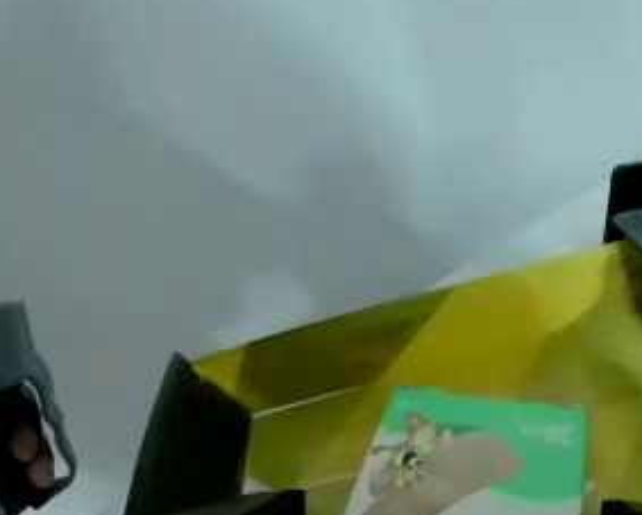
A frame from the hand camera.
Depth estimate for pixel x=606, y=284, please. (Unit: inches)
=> The camera is 4.1 inches from pixel x=606, y=284.
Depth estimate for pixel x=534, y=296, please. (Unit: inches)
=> The camera is 4.5 inches from pixel x=534, y=296.
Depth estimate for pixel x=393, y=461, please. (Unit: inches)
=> The camera is 3.9 inches from pixel x=393, y=461.
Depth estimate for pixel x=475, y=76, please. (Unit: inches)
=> The camera is 9.1 inches from pixel x=475, y=76.
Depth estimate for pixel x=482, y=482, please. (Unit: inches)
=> The camera is 3.2 inches from pixel x=482, y=482.
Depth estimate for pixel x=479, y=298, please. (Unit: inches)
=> The camera is 4.7 inches from pixel x=479, y=298.
